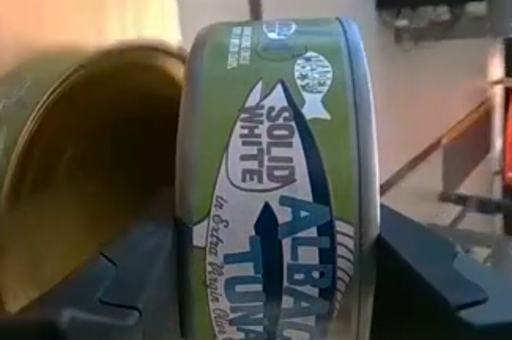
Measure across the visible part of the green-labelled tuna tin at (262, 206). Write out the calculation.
Real size ≈ 3.3 cm
Edge pixels: (177, 206), (378, 206)
Apparent size = 378 − 177 = 201 px
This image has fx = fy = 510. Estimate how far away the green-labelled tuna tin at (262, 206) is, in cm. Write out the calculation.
Depth = focal length × real size ÷ apparent size = 510 × 3.3 ÷ 201 = 8.4 cm
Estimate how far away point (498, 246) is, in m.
3.082
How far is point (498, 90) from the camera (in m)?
4.284
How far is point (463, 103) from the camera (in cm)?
382.4
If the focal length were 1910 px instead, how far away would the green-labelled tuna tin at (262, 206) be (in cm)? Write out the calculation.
Depth = focal length × real size ÷ apparent size = 1910 × 3.3 ÷ 201 = 31.4 cm
